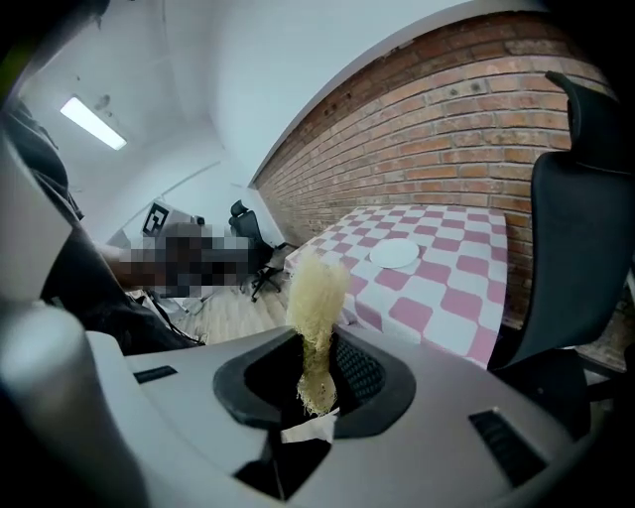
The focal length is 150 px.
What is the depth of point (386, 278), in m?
0.38
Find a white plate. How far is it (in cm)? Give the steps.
Location: (395, 254)
Edge pixels: (369, 253), (418, 253)
Apparent span = 418 - 369 = 49 px
True span ≈ 15.5 cm
Distance from the camera = focal length * true span / apparent span = 150 * 15.5 / 49 = 47.4 cm
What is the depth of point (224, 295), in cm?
247.4
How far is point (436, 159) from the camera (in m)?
0.45
